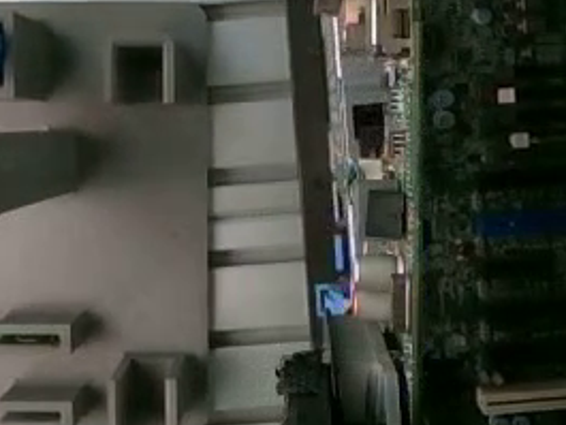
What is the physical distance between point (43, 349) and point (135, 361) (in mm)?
43

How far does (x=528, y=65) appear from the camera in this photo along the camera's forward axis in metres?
0.379

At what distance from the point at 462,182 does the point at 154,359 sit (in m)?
0.168

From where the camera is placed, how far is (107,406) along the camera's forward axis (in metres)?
0.381

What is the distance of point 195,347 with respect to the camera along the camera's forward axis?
1.369 ft

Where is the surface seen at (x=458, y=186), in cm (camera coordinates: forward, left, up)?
(38.8, -8.2, 1.2)

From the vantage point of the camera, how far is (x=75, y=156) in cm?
40.7

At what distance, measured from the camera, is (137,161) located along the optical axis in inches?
16.04

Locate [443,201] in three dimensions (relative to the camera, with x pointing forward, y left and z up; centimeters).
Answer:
(38.9, -7.5, 0.5)

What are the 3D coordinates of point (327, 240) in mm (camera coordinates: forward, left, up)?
(396, -21, -13)

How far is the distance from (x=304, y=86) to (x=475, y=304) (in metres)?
0.130

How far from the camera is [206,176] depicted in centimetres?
40.7

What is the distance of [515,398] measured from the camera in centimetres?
38.8

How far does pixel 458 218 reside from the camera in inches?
15.35

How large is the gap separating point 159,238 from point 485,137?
0.162 meters

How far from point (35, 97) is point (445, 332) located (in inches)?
8.63

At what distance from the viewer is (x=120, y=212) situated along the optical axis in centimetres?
41.0
